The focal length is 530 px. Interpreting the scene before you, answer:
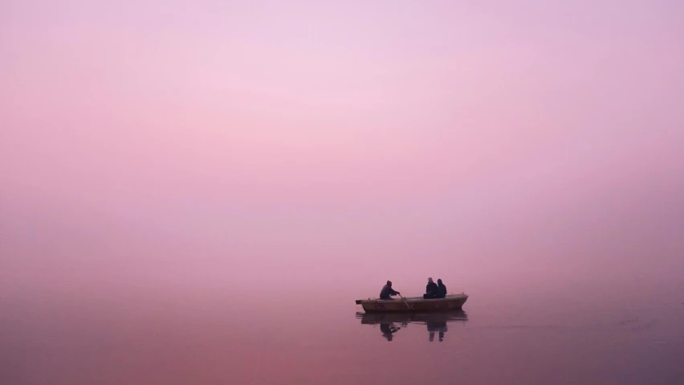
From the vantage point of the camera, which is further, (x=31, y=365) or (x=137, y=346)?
(x=137, y=346)

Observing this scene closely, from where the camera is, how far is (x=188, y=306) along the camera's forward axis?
3556cm

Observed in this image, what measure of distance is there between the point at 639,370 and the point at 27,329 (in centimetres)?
2617

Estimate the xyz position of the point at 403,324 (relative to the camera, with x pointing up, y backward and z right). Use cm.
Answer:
(-607, -2447, 283)

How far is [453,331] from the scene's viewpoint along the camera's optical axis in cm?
2189

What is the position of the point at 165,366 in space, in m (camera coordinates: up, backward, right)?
(-5.91, -18.02, -5.98)

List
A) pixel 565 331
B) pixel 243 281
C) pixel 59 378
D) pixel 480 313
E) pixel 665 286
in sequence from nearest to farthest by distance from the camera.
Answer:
pixel 59 378 < pixel 565 331 < pixel 480 313 < pixel 665 286 < pixel 243 281

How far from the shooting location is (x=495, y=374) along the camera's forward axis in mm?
15055

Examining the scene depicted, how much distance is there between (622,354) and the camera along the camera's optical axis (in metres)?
16.6

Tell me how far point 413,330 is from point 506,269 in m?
43.9

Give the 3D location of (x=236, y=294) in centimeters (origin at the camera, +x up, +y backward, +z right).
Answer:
(-848, -4416, -878)

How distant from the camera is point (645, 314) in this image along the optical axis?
78.9ft

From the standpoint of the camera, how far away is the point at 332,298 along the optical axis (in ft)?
126

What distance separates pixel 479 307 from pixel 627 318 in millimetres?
8108

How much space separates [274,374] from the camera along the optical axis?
16531 mm

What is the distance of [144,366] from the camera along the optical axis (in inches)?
715

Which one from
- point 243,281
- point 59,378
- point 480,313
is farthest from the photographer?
point 243,281

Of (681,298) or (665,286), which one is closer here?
(681,298)

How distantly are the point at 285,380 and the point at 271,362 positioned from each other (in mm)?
2602

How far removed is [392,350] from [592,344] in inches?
269

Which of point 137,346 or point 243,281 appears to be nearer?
point 137,346

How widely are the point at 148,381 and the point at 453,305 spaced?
53.3 feet

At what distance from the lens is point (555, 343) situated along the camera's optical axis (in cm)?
1873
